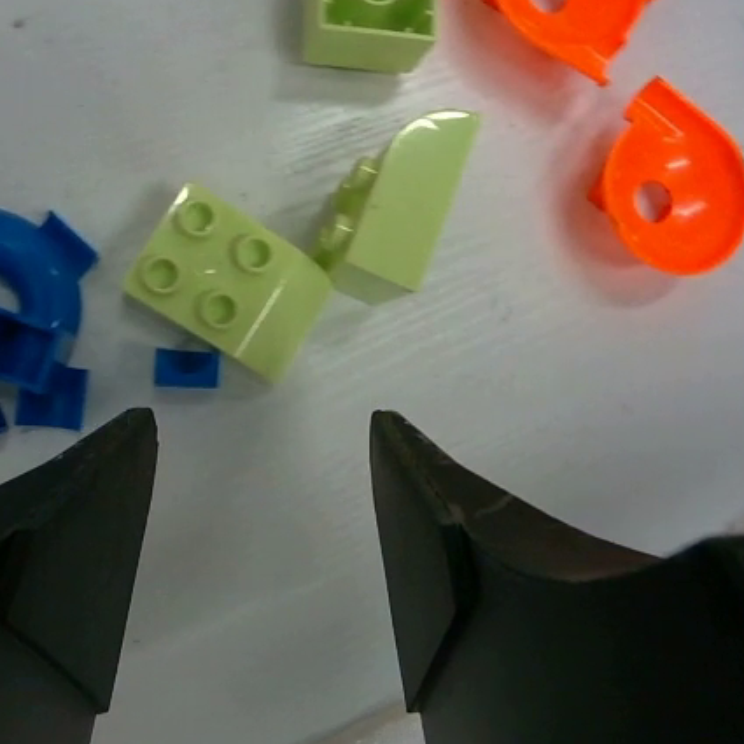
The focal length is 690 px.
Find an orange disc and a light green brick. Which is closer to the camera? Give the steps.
Orange disc: pixel (673, 149), depth ~ 19.6 cm
Light green brick: pixel (370, 9), depth ~ 17.5 cm
Comparison: 17.5 < 19.6
Closer to the camera: light green brick
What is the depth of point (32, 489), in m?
0.098
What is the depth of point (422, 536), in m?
0.097
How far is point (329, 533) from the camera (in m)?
0.187
